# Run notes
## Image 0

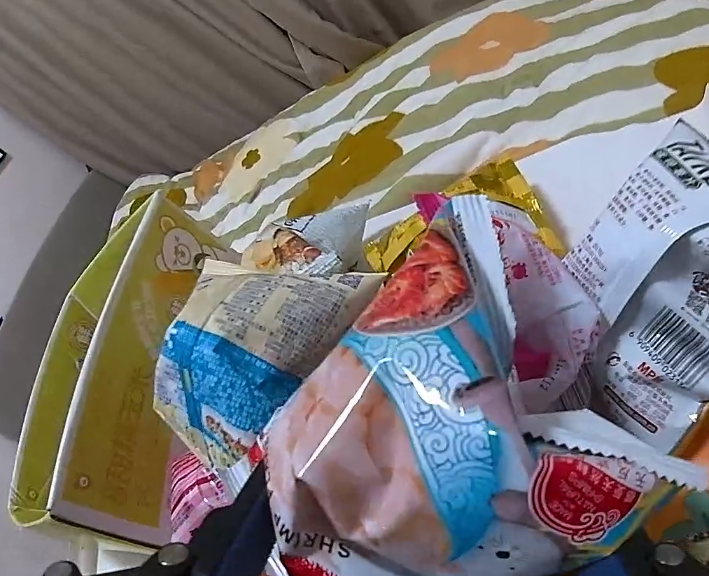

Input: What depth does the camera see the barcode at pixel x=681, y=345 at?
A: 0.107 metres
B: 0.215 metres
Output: A
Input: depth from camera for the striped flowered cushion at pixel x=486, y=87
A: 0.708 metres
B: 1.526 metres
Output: A
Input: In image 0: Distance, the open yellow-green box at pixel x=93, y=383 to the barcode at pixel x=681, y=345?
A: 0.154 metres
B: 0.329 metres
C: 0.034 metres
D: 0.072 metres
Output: B
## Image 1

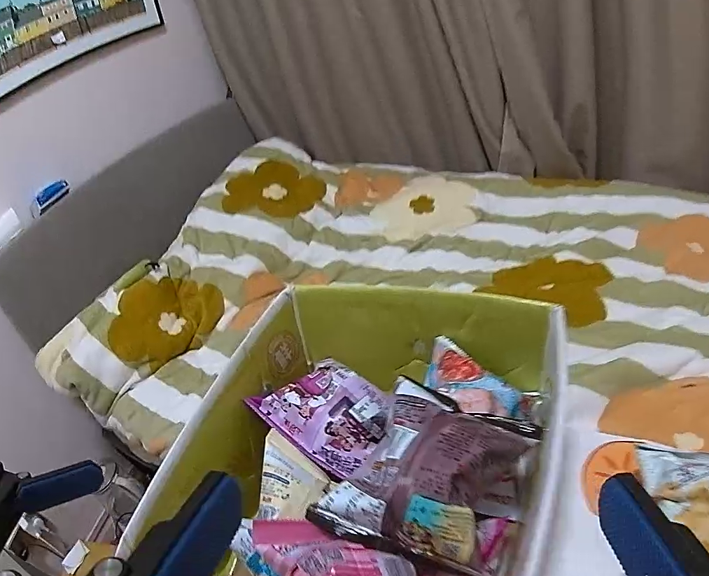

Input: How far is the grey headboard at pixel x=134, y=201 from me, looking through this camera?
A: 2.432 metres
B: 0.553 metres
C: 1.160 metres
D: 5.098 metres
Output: C
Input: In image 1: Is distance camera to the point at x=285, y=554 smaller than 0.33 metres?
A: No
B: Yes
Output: B
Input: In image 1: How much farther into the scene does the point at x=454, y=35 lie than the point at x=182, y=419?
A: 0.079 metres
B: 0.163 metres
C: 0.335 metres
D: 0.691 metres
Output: C
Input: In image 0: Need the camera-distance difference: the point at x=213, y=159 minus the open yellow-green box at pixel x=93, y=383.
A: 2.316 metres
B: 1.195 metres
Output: B
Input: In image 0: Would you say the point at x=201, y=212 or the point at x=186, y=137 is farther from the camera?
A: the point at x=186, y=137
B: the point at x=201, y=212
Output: A
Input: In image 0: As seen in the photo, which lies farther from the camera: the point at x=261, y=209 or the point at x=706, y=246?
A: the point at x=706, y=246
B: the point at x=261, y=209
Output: B
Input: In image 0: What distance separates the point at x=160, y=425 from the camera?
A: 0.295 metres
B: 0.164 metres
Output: A
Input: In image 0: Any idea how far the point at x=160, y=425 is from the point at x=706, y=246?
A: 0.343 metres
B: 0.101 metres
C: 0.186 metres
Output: A
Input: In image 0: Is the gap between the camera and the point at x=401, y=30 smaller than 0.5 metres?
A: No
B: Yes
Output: A
